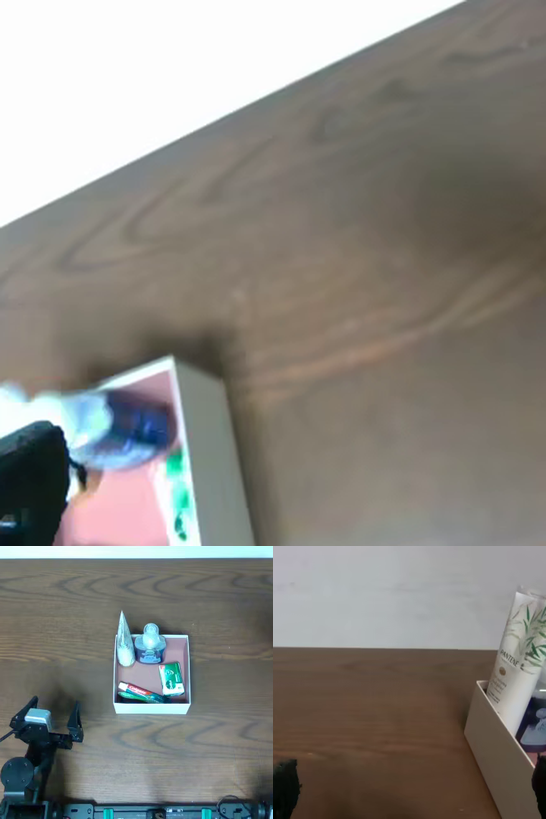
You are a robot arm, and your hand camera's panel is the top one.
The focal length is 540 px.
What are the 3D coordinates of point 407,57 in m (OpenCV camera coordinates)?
(0.149, -0.239, 0.582)

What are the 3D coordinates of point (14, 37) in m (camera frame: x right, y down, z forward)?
(-0.233, -0.214, 0.506)

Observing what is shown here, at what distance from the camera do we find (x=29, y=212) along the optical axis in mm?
715

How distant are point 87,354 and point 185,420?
226 millimetres

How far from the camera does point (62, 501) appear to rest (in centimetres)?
10.0

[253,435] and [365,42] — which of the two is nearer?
[253,435]

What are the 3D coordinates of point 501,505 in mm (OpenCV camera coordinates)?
(167, 171, 377)

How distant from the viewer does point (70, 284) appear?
0.641 metres

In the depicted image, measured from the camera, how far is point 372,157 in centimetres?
54.6

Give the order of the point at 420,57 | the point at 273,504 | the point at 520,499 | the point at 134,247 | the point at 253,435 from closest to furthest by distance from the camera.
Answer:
the point at 520,499 → the point at 273,504 → the point at 253,435 → the point at 420,57 → the point at 134,247

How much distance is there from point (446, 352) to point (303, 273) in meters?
0.159

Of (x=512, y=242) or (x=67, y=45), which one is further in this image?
(x=67, y=45)

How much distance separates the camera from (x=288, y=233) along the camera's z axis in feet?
1.804

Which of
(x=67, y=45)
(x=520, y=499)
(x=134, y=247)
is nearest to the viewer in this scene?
(x=520, y=499)

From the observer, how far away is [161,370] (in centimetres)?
43.4

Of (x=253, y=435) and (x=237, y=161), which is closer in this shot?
(x=253, y=435)

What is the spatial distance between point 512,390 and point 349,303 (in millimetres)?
160

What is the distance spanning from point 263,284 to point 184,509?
21.4 cm

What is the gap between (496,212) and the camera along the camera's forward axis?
469 millimetres

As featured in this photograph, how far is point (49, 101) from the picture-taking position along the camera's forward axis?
1.880 feet

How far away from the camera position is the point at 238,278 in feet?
1.812

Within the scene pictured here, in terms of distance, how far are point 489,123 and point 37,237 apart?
21.63 inches

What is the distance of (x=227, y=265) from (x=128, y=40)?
0.238m
